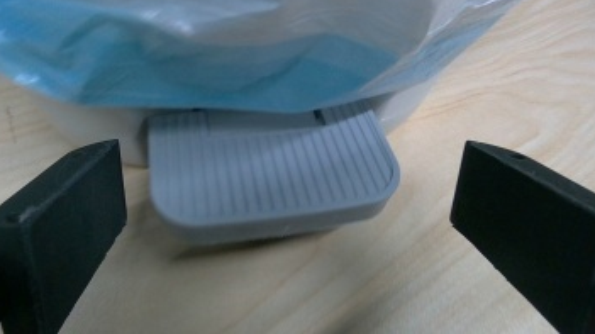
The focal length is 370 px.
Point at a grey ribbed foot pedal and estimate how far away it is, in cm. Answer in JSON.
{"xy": [270, 173], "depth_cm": 10.0}
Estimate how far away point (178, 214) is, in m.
0.092
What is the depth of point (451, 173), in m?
0.141
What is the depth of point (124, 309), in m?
0.104
